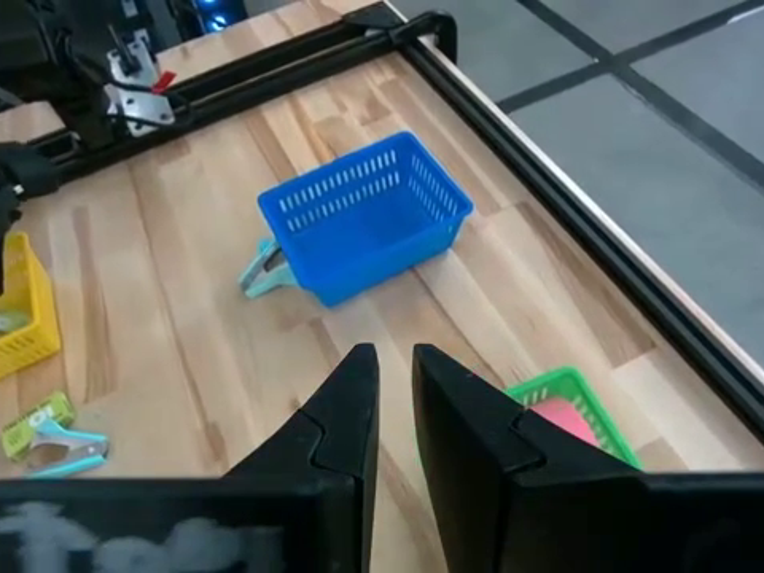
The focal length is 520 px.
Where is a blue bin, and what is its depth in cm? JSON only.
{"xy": [366, 215], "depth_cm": 50.1}
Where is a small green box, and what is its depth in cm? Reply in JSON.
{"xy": [561, 382], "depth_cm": 33.9}
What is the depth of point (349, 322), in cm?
44.2
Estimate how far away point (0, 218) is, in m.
0.382
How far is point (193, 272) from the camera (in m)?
0.492
